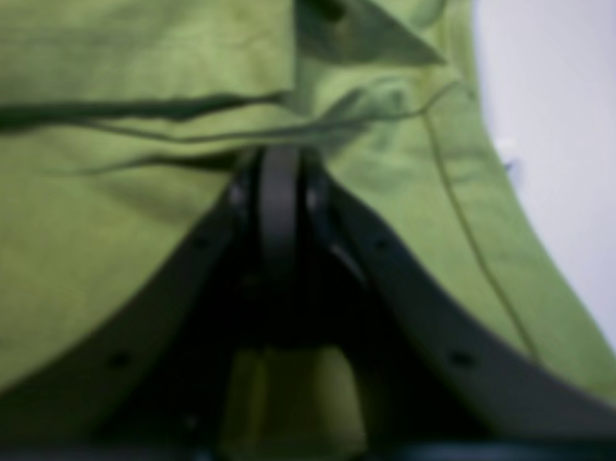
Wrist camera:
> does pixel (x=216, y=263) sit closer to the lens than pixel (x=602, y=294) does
yep
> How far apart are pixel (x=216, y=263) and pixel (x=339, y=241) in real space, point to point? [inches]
1.0 inches
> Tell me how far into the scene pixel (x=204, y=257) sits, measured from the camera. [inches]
3.2 inches
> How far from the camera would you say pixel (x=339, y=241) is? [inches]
3.5 inches
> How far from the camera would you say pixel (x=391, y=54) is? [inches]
5.2 inches
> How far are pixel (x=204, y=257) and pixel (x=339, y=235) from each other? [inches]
1.1 inches
